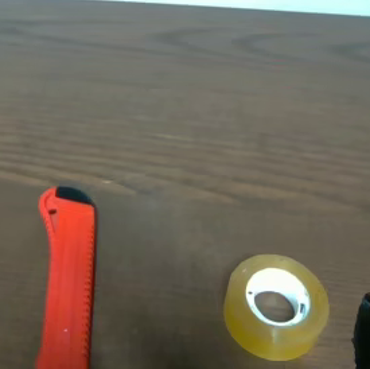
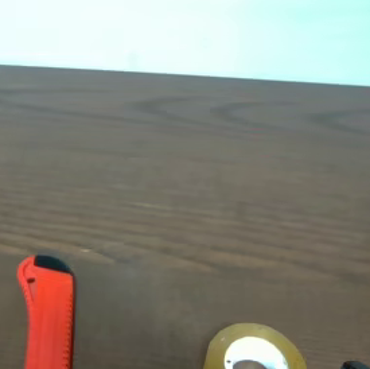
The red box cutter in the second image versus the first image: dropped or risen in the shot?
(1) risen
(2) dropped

(2)

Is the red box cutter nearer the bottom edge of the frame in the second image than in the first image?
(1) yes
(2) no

(1)

